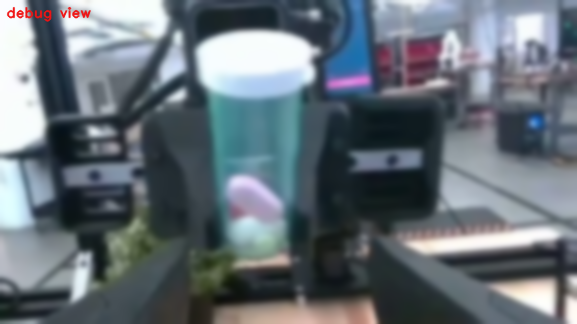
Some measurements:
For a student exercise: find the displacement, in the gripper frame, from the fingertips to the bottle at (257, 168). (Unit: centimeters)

left by 0.6 cm, up by 1.7 cm, forward by 1.9 cm

